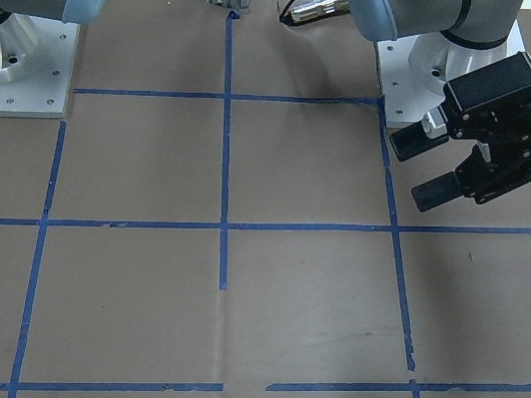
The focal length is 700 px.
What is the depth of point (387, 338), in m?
0.898
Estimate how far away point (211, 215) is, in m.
0.984
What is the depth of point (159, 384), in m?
0.853
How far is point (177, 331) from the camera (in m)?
0.890
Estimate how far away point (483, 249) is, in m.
0.974
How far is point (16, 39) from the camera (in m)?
1.043
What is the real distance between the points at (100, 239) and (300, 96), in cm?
39.5
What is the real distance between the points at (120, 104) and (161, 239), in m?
0.267
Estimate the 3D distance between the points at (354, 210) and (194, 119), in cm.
28.8
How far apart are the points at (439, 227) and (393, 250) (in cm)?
8.1
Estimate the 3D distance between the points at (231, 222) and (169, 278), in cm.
12.0
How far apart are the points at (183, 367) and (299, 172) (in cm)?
35.0
